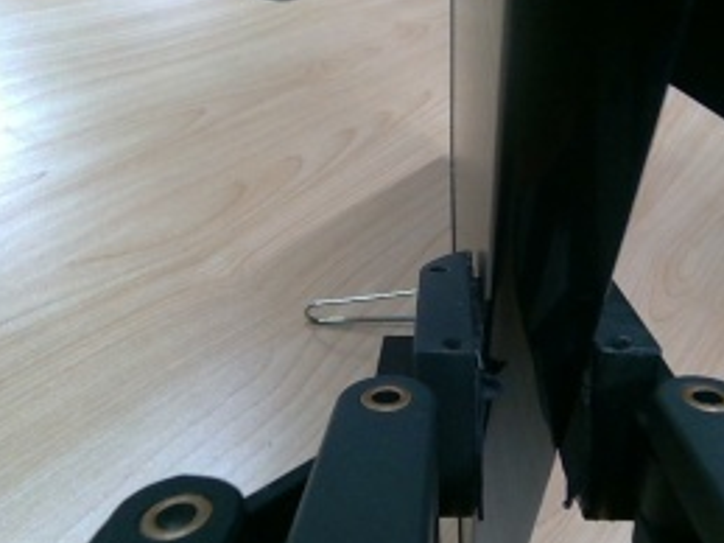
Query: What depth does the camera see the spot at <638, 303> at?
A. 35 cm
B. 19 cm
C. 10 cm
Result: A.
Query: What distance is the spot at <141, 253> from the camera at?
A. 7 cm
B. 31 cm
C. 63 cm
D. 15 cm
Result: B.
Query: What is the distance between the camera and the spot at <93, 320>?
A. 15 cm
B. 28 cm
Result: B.
